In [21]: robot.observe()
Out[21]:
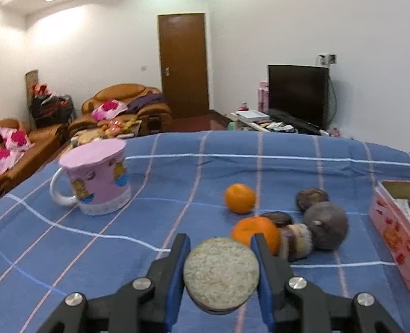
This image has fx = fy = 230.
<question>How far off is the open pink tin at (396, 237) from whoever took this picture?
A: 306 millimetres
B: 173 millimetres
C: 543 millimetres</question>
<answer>B</answer>
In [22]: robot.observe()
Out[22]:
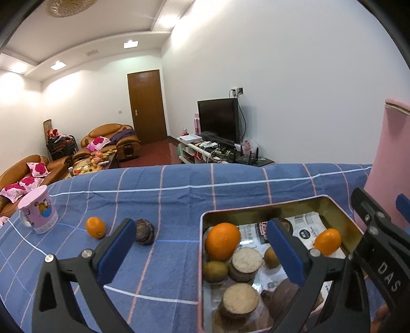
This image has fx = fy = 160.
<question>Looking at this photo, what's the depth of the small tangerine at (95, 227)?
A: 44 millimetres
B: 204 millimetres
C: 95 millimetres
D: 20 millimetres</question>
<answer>B</answer>
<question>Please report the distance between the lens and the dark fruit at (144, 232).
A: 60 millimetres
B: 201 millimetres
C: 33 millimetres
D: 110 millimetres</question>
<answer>B</answer>
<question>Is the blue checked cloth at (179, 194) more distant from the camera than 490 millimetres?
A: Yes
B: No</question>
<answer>B</answer>
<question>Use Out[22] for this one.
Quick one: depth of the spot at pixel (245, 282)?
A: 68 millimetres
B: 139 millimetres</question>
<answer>B</answer>
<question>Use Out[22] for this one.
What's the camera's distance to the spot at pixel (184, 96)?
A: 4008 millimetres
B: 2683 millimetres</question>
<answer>B</answer>
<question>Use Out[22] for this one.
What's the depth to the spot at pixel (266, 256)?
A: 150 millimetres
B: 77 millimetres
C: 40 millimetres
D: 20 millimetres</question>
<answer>A</answer>
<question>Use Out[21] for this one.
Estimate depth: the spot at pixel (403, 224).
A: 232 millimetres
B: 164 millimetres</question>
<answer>B</answer>
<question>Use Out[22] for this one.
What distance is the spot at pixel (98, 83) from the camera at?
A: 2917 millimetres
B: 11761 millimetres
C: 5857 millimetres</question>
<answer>A</answer>
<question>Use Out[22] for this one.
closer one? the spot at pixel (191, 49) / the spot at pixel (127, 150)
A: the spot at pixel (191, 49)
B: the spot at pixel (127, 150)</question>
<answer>A</answer>
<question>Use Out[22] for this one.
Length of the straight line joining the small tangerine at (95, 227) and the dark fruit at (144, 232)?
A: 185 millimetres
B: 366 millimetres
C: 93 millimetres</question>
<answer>C</answer>
